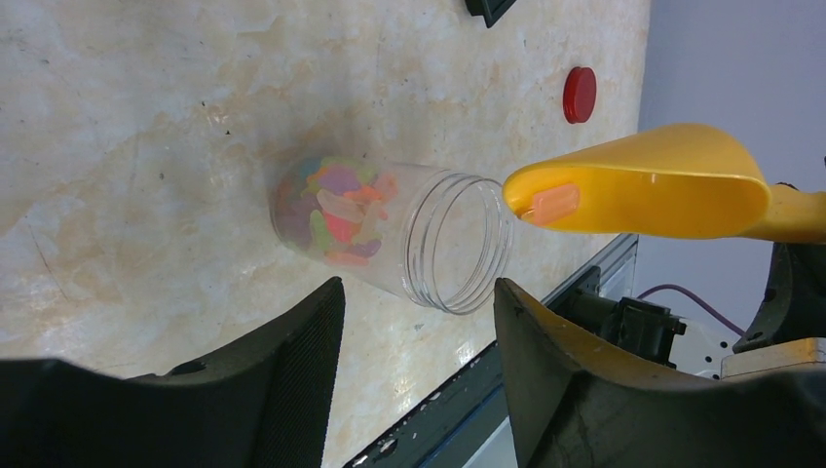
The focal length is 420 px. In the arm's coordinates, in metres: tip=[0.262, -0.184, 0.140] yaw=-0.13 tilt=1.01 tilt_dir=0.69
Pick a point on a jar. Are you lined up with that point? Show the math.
Jar: pixel (402, 223)
Where the gripper would land if lowered straight down: (252, 236)
Error right in the image ≈ 0.024 m
Error up in the image ≈ 0.016 m
Image right, in the arm's axes = (cos(yaw), sin(yaw)) = (cos(-0.13), sin(-0.13)) = (0.992, -0.130)
Image up, in the arm's axes = (-sin(yaw), cos(yaw)) = (0.130, 0.992)
Move = error right * image right + error up * image up = 0.024 * (0.992, -0.130) + 0.016 * (0.130, 0.992) = (0.026, 0.013) m
Goal = tip + move = (0.262, -0.184) + (0.026, 0.013) = (0.288, -0.171) m
Length of the move = sqrt(0.026^2 + 0.013^2) = 0.029 m
Lined up (within 0.02 m)? 0.029 >= 0.02, so no
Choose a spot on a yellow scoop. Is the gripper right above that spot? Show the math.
Yellow scoop: pixel (649, 192)
Where the gripper would land if lowered straight down: (252, 236)
Error right in the image ≈ 0.102 m
Error up in the image ≈ 0.030 m
Image right, in the arm's axes = (cos(yaw), sin(yaw)) = (cos(-0.13), sin(-0.13)) = (0.992, -0.130)
Image up, in the arm's axes = (-sin(yaw), cos(yaw)) = (0.130, 0.992)
Move = error right * image right + error up * image up = 0.102 * (0.992, -0.130) + 0.030 * (0.130, 0.992) = (0.105, 0.017) m
Goal = tip + move = (0.262, -0.184) + (0.105, 0.017) = (0.367, -0.167) m
Length of the move = sqrt(0.105^2 + 0.017^2) = 0.106 m
Lined up (within 0.02 m)? 0.106 >= 0.02, so no
